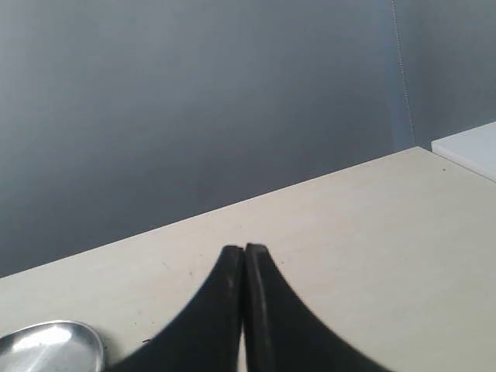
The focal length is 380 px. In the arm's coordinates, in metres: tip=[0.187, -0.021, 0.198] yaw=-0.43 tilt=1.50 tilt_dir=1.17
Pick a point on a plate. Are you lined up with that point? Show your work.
Plate: at (50, 348)
Spot straight below the gripper: below the image
Gap right in the image: about -0.296 m
Gap up in the image: about 0.220 m
Image right, in the arm's axes = (cos(yaw), sin(yaw)) = (cos(-0.43), sin(-0.43)) = (0.909, -0.417)
Image up, in the arm's axes = (-sin(yaw), cos(yaw)) = (0.417, 0.909)
Move = gap right * image right + gap up * image up = -0.296 * (0.909, -0.417) + 0.220 * (0.417, 0.909) = (-0.177, 0.323) m
Goal = tip + move = (0.187, -0.021) + (-0.177, 0.323) = (0.010, 0.302) m
Length of the move = sqrt((-0.177)^2 + 0.323^2) = 0.368 m
Lined up (within 0.02 m)? 0.368 >= 0.02, so no
